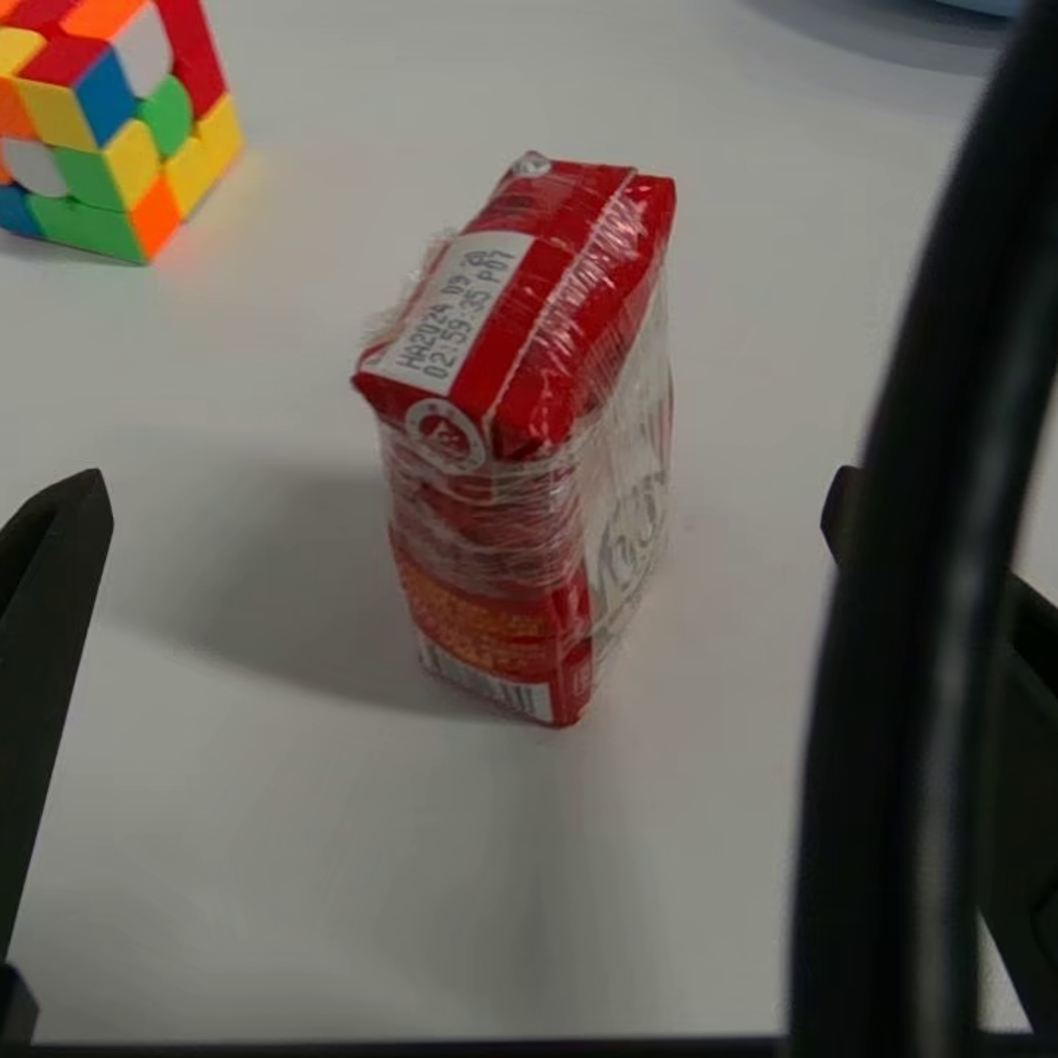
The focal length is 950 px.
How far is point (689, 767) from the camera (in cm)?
17.3
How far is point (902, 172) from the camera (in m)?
0.246
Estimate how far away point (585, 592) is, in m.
0.148
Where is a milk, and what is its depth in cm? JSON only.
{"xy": [534, 447], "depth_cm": 11.5}
